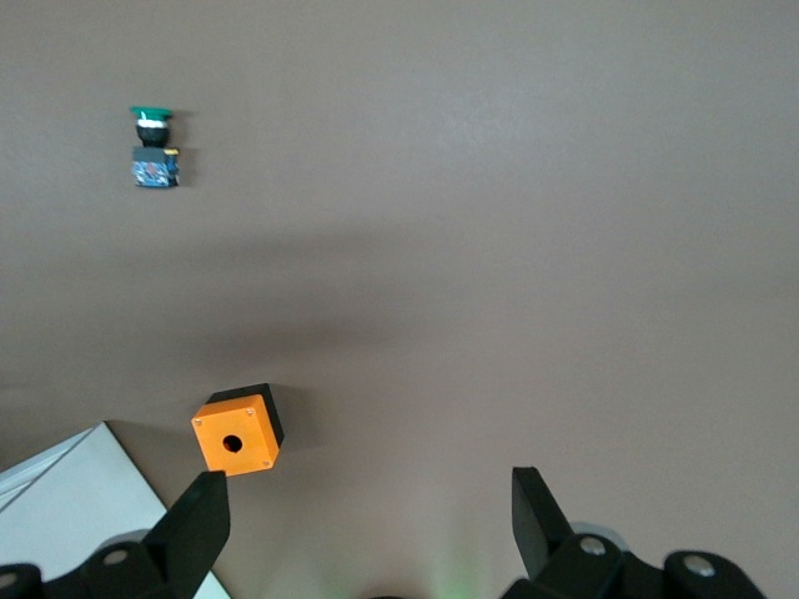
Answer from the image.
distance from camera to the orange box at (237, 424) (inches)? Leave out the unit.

20.7

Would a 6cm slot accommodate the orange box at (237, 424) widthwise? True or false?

False

